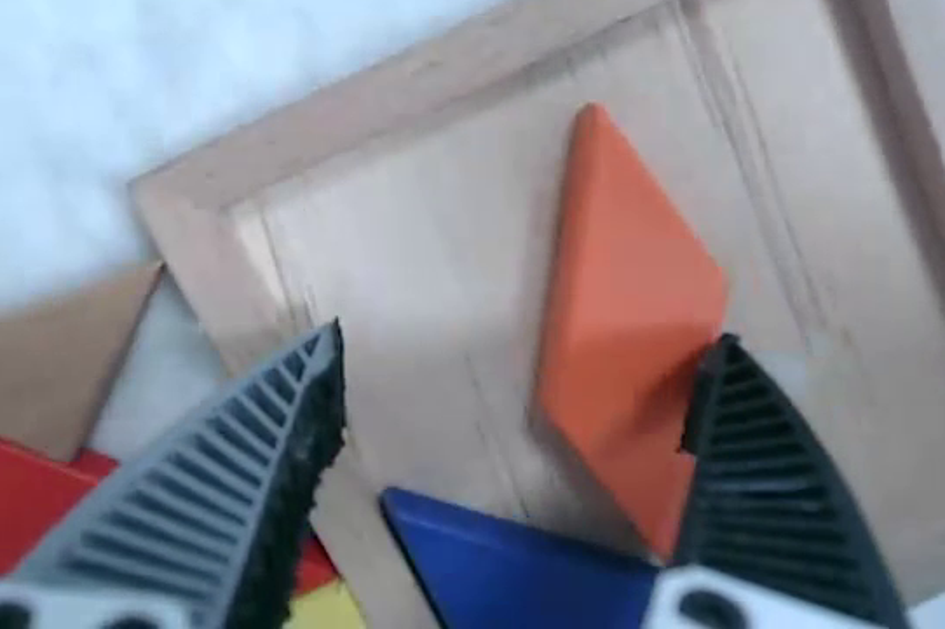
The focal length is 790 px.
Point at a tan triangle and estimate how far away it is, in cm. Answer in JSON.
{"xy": [23, 358], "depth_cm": 12.1}
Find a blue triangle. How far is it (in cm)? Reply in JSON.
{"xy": [501, 560], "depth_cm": 13.1}
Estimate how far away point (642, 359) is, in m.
0.128
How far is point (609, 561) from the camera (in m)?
0.134
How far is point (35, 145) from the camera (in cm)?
12.2
